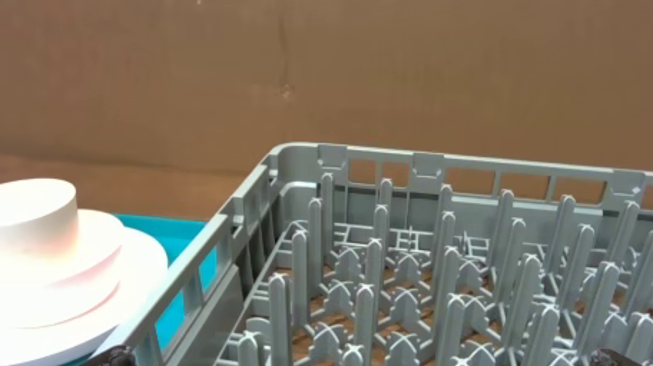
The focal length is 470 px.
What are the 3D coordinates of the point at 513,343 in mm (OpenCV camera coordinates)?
(135, 116, 322)

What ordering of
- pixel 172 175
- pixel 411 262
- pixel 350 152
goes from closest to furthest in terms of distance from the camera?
pixel 411 262 < pixel 350 152 < pixel 172 175

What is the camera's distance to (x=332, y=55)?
1.870 feet

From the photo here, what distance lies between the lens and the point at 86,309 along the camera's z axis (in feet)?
1.185

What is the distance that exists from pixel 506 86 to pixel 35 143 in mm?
656

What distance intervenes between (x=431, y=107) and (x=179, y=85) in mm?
326

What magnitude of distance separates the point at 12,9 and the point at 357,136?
46.7 centimetres

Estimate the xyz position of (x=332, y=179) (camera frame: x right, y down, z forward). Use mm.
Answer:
(7, -3, 465)

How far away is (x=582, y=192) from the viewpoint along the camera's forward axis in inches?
18.34

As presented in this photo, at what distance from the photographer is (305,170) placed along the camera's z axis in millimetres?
474

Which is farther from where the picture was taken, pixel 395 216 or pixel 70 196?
pixel 395 216

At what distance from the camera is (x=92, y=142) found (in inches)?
26.85

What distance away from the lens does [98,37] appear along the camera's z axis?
0.616 m

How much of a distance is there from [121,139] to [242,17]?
0.251 m

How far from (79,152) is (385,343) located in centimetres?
56.1

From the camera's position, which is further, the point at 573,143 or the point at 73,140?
the point at 73,140

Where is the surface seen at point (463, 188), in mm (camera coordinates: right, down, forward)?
(140, 5, 465)

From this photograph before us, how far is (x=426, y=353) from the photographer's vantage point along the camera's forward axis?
0.324m

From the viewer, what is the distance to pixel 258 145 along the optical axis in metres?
0.636

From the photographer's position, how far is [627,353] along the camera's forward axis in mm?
283

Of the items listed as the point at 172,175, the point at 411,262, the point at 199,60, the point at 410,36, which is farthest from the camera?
the point at 172,175

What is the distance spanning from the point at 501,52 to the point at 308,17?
23.0 cm

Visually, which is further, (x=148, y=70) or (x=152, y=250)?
(x=148, y=70)
